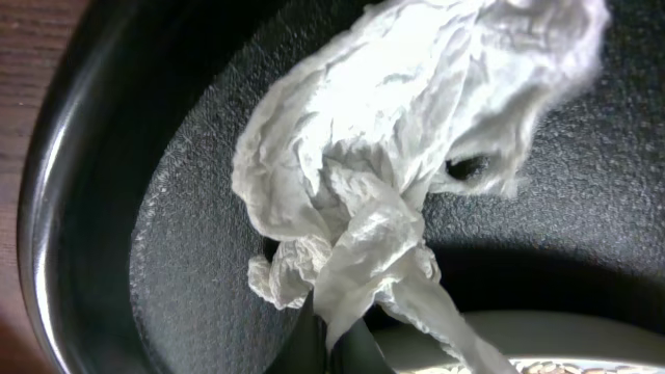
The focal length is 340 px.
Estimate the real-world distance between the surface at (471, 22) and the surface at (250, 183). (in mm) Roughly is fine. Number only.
62

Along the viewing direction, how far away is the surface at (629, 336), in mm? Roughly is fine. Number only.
103

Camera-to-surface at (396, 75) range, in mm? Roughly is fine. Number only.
73

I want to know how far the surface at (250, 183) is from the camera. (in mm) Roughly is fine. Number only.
87

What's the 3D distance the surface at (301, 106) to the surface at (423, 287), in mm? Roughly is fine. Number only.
59

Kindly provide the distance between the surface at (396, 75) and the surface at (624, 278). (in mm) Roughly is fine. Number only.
93

